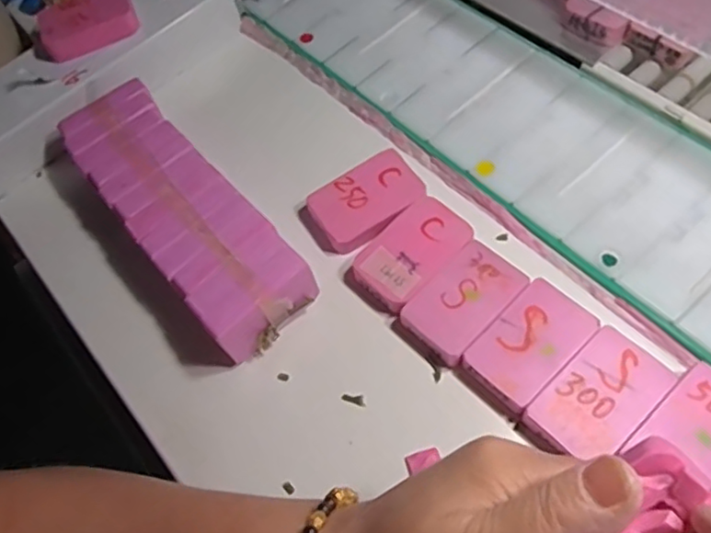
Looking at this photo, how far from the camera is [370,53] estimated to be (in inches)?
18.83

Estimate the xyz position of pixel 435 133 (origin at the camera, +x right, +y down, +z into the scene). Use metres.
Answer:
(0.056, -0.094, 0.437)

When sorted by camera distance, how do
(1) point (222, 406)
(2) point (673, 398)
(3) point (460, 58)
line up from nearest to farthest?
(2) point (673, 398), (1) point (222, 406), (3) point (460, 58)

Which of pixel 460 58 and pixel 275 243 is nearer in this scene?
pixel 275 243

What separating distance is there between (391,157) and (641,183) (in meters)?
0.157

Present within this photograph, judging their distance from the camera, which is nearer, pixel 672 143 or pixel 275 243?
pixel 275 243

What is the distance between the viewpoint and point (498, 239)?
39.9 centimetres

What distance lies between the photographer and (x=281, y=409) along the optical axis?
361 mm

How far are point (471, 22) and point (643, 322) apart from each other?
0.865ft

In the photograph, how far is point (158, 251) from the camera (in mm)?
372

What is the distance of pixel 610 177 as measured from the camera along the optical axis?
1.321 feet

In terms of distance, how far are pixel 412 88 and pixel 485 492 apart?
0.324 meters

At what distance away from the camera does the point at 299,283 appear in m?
0.359

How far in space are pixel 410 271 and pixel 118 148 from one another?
0.219m

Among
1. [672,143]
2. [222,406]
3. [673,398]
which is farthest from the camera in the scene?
[672,143]

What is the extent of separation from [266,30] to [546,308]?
328 millimetres

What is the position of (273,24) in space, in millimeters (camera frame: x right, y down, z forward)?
(-69, -204, 513)

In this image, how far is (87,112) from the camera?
1.411ft

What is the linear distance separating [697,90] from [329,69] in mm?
259

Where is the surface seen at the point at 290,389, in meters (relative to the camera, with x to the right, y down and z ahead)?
(-0.039, 0.074, 0.367)

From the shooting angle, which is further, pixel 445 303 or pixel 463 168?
pixel 463 168

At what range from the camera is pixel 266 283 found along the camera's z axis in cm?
34.7

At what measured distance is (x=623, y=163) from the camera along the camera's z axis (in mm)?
406
